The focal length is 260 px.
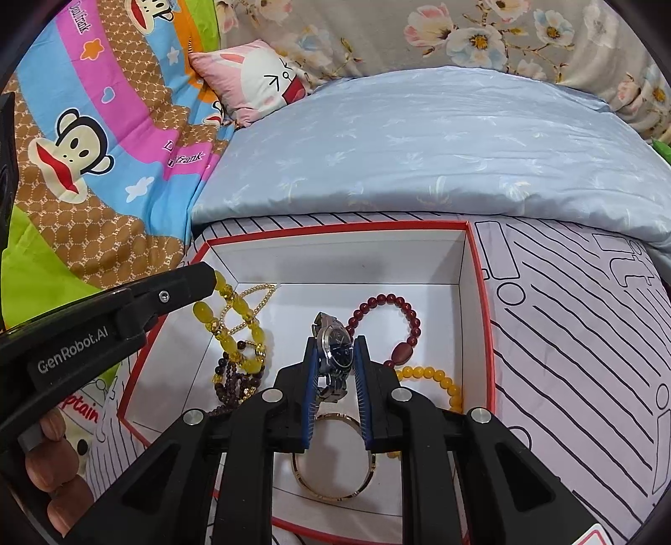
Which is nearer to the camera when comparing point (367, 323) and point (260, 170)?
point (367, 323)

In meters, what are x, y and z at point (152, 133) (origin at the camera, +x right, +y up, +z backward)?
(-0.427, 0.343, -0.414)

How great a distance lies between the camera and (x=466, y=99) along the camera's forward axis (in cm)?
43.4

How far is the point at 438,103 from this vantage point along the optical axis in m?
0.428

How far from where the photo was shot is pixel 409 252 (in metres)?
0.185

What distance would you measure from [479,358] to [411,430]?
73 millimetres

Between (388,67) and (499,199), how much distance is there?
33.26 inches

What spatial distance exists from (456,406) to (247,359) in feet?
0.489

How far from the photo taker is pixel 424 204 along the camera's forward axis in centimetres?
24.9

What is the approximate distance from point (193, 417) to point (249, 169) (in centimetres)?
40.7

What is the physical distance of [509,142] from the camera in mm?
273

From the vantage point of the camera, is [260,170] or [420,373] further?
[260,170]

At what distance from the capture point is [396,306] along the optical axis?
0.201 metres

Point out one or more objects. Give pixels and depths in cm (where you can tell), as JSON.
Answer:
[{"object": "steel wristwatch", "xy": [334, 348], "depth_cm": 11.9}, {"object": "red-rimmed white box", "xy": [478, 268], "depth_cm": 12.9}, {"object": "dark red bead bracelet", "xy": [399, 319]}, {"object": "gold bangle", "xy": [331, 491]}, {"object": "small yellow bead string", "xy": [436, 377]}]

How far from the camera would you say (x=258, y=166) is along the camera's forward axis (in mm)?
385

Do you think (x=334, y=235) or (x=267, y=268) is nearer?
(x=334, y=235)

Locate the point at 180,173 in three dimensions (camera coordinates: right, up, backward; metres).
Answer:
(-0.302, 0.210, -0.406)

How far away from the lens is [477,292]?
0.422ft
